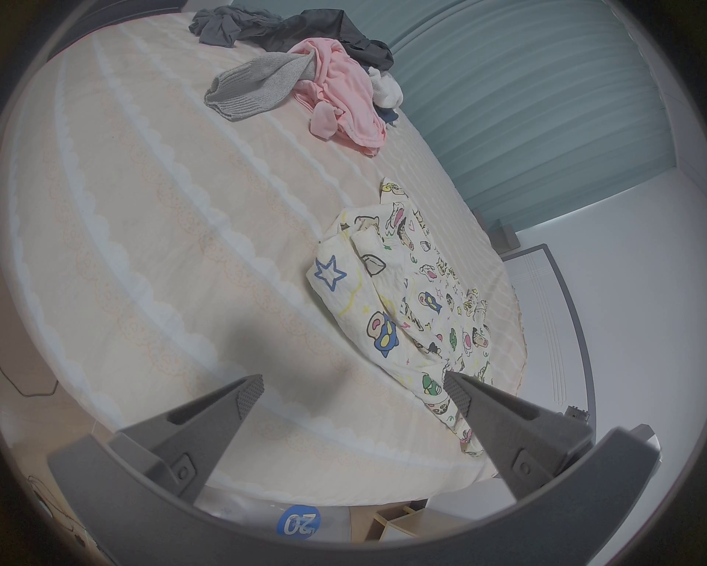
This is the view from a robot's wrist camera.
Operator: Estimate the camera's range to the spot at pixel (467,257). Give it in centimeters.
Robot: 63.3 centimeters.
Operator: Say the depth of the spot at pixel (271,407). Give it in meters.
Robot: 0.118 meters.
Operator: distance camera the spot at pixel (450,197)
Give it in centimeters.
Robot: 78.8 centimeters.
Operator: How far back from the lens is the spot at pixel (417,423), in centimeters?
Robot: 21.7 centimeters.
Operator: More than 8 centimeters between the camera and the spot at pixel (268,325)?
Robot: Yes.
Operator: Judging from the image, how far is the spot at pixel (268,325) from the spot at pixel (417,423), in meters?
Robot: 0.236 meters.
